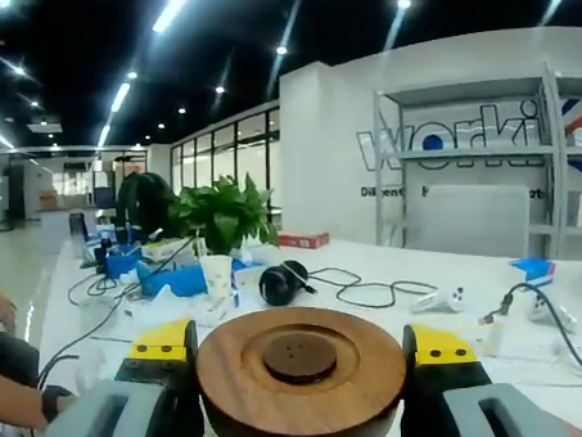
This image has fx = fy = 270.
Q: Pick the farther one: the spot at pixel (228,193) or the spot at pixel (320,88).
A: The spot at pixel (320,88), it's more distant.
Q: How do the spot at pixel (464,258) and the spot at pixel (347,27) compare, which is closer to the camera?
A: The spot at pixel (464,258), I think.
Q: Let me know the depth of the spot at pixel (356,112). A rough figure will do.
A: Somewhere near 9 feet.
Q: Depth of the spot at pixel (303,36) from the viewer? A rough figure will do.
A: About 8 feet.
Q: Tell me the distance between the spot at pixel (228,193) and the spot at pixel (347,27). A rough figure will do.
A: Best guess: 9 feet.
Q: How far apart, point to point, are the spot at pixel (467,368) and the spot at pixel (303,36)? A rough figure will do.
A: The distance is about 11 feet.
